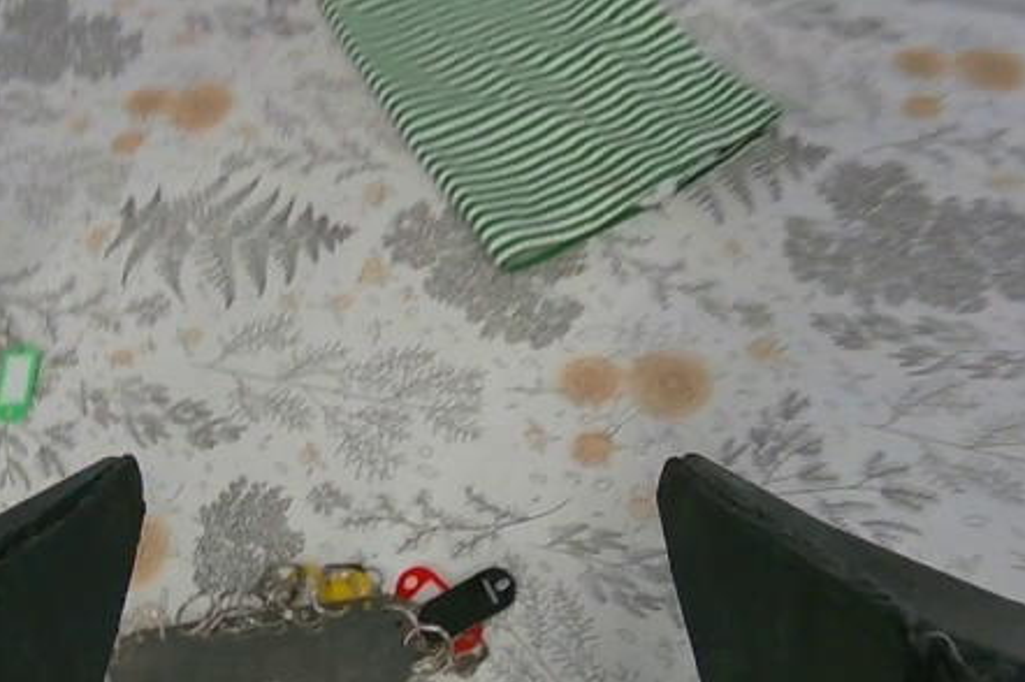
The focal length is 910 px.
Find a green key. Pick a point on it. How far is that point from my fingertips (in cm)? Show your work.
Where the fingertips would meet: at (402, 474), depth ≈ 14.9 cm
Green key: at (15, 386), depth ≈ 51.8 cm
Forward = object depth − fingertip depth = 51.8 − 14.9 = 36.9 cm
Right of the fingertips ≈ -22.4 cm
Down from the fingertips ≈ -0.4 cm
Distance = √(forward² + right² + down²) = √(36.9² + (-22.4)² + (-0.4)²) = 43.2 cm
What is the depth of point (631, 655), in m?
0.404
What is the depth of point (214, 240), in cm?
56.0
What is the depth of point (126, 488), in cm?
14.1
